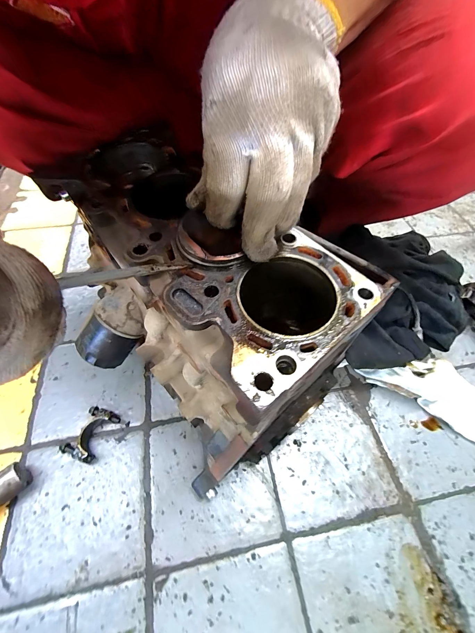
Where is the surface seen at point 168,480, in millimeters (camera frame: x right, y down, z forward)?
(-86, 204, 345)

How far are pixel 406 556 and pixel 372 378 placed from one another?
207mm

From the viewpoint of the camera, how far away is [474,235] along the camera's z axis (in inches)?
26.10

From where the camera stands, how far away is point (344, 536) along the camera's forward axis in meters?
0.320

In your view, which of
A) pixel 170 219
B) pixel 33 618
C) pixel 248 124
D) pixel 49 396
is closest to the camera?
pixel 248 124

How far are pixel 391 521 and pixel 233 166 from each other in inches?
16.38

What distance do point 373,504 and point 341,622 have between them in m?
0.116

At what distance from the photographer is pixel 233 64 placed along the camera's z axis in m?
0.148

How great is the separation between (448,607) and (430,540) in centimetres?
5.4

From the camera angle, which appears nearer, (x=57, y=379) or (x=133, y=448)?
(x=133, y=448)

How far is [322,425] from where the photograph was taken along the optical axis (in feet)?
1.280

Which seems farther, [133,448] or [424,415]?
[424,415]

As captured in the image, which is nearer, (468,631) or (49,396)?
(468,631)

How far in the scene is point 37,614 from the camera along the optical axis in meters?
0.273

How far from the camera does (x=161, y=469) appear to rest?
352mm

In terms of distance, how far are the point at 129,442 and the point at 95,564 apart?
122 mm

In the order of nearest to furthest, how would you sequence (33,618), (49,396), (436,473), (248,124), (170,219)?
1. (248,124)
2. (170,219)
3. (33,618)
4. (436,473)
5. (49,396)

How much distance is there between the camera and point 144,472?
34.9 centimetres

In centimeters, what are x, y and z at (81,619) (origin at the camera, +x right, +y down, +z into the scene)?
(-15.4, 29.8, 27.3)

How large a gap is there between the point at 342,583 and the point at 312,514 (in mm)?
65

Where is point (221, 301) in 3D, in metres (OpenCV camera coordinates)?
(-0.011, -0.011, 0.199)

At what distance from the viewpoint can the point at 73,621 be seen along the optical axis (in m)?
0.272

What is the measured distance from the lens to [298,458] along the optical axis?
1.196ft
